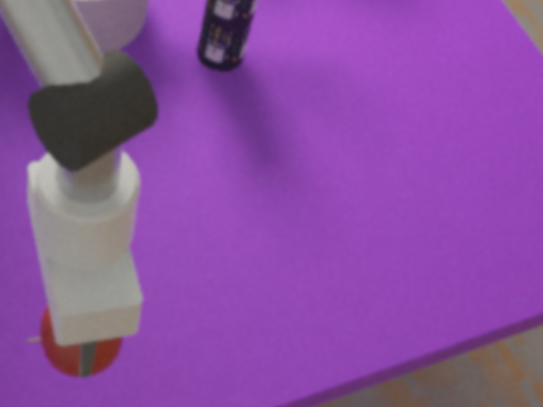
Depth comparison of the spot at pixel (201, 393) and the spot at pixel (59, 148): the farther is the spot at pixel (201, 393).
Depth comparison of the spot at pixel (127, 194) and the spot at pixel (335, 319): the farther is the spot at pixel (335, 319).
The range from the camera to the can located at (229, 11) is 1.28 m.
The spot at pixel (216, 10) appears at a camera distance of 1.29 m.
